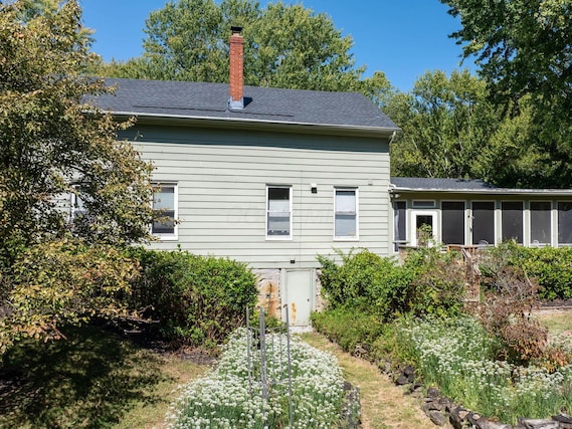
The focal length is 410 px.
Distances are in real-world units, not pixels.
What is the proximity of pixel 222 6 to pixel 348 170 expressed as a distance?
25096 mm

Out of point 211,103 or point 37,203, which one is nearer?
point 37,203

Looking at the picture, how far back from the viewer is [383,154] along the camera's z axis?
39.6 feet

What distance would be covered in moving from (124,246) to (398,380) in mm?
4788

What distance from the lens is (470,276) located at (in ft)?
34.8

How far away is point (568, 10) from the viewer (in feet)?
40.2

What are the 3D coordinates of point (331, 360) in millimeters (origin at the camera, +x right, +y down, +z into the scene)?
(741, 2384, 6654)

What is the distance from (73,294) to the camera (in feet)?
13.9

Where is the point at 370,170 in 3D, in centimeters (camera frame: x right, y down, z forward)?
(249, -130, 1197)

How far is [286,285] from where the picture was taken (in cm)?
1116

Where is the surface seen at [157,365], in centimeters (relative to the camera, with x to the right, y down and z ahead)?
(-222, 261, 706)

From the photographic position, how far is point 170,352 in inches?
305

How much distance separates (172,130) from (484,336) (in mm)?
8660

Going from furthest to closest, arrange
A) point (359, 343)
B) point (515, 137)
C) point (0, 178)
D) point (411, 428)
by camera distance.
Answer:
point (515, 137) > point (359, 343) > point (411, 428) > point (0, 178)

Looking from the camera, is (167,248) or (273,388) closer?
(273,388)

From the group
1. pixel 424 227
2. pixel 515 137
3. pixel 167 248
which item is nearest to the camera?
pixel 167 248

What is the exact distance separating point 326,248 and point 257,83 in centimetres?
1931

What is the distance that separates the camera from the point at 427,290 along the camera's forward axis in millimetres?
9261

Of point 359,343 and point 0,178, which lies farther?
point 359,343

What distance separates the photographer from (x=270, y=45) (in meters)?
29.9

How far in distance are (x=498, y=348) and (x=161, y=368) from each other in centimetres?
559

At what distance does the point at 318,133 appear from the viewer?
38.1 feet

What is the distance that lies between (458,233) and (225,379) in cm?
1195
